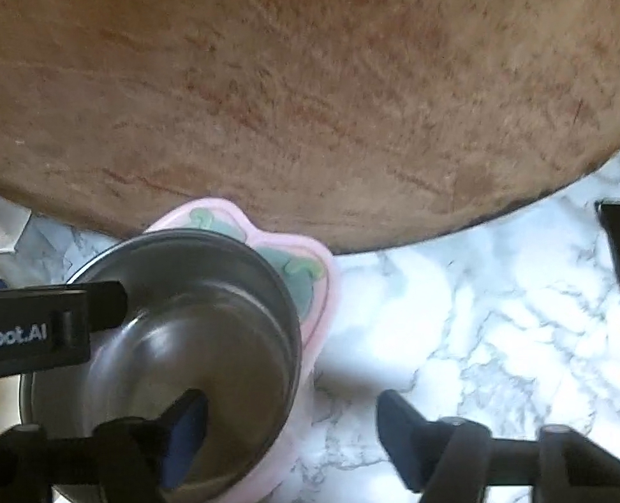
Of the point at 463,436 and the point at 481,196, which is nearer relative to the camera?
the point at 463,436

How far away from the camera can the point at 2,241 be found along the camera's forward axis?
25.4 cm

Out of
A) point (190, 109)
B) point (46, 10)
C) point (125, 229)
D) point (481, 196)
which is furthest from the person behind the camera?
point (125, 229)

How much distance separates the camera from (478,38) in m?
0.15

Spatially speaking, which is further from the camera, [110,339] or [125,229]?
[125,229]

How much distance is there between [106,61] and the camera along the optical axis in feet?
0.51

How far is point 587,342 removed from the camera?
21.7 centimetres

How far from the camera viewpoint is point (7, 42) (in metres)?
0.14

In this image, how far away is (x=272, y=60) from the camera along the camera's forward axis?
0.531 feet

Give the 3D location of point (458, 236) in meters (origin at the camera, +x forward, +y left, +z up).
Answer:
(0.268, -0.086, 0.010)

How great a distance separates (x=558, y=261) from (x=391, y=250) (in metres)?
0.10

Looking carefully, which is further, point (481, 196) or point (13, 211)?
point (13, 211)

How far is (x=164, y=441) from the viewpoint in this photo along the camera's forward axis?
3.74 inches

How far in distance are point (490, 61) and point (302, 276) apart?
0.358ft

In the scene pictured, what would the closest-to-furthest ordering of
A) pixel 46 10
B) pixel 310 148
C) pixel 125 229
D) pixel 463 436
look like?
pixel 463 436 < pixel 46 10 < pixel 310 148 < pixel 125 229

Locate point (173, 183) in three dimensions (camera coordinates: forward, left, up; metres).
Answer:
(0.216, 0.064, 0.032)

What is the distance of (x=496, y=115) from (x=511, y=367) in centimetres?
12.2

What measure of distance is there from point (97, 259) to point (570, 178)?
22.4 centimetres

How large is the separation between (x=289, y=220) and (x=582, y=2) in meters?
0.17

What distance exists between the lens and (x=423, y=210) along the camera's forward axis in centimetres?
23.6

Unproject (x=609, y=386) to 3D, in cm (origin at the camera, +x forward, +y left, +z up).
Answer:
(20.1, -15.4, -6.6)

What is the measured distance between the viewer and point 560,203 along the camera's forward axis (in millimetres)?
269

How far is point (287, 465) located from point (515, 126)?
0.18 m
